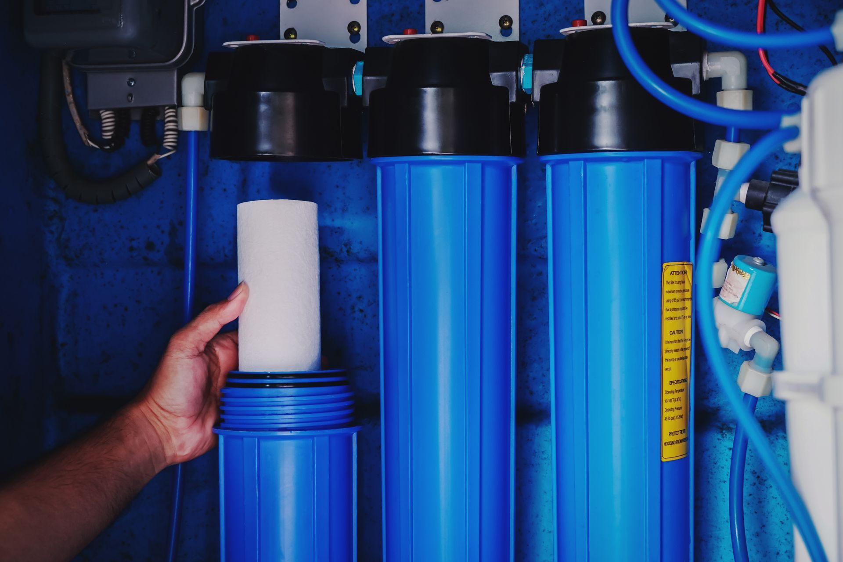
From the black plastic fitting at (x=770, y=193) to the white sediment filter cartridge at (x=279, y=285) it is 0.387 m.
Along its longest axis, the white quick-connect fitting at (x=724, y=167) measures 0.076 m.
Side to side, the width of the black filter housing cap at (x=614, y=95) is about 0.112 m.
